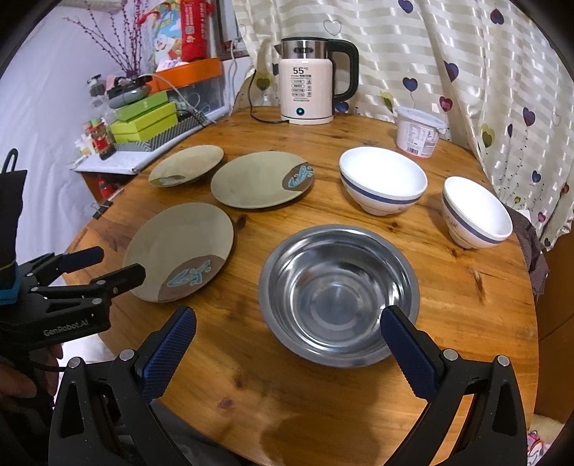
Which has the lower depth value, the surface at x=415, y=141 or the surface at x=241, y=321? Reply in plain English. Between the surface at x=415, y=141 and the surface at x=241, y=321, the one that comes first in depth is the surface at x=241, y=321.
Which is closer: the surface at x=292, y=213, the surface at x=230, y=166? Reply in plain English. Of the two, the surface at x=292, y=213 and the surface at x=230, y=166, the one nearest the camera is the surface at x=292, y=213.
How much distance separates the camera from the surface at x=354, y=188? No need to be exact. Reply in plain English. Judging by eye, the surface at x=354, y=188 is 23 cm from the camera.
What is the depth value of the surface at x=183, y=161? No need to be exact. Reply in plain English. From where the picture was taken, the surface at x=183, y=161 is about 38 cm away.
